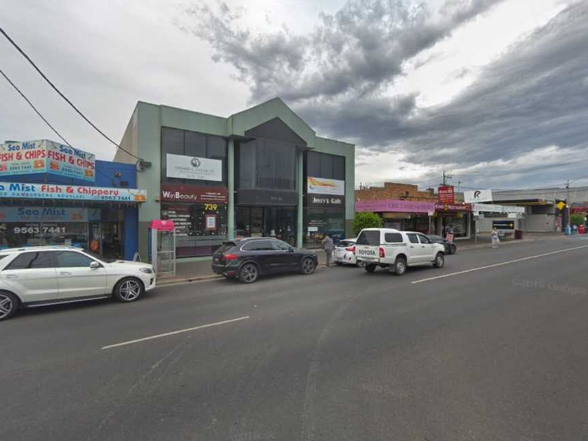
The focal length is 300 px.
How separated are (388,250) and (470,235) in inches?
1140

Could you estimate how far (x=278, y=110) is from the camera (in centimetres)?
1872

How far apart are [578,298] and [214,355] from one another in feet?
30.4

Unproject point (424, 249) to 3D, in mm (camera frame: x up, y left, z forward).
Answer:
(-1244, -5594, 12781)

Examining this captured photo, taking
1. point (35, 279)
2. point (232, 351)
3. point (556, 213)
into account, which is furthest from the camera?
point (556, 213)

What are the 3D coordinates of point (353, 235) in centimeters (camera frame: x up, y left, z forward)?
(-107, -434, 2174)

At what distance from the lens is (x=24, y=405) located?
3.31 m

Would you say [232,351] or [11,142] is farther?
[11,142]

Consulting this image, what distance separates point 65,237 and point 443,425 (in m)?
15.6

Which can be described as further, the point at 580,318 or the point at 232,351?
the point at 580,318

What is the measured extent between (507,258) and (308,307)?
1495 cm

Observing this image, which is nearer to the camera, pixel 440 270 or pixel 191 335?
pixel 191 335

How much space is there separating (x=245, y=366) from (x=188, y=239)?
12.7 meters

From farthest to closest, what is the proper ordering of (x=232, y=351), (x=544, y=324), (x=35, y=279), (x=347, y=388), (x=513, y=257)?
(x=513, y=257) → (x=35, y=279) → (x=544, y=324) → (x=232, y=351) → (x=347, y=388)

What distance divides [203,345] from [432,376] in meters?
3.42

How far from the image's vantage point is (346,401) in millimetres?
3292

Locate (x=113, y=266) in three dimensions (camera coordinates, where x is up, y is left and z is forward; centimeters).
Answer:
(-121, 480, 795)

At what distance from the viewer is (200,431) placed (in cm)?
285

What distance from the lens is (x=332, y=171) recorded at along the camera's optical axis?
2182 cm

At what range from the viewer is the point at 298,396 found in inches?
133

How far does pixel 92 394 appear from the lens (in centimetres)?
352

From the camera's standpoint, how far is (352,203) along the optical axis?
2267 centimetres

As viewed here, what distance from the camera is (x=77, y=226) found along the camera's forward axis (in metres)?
13.6
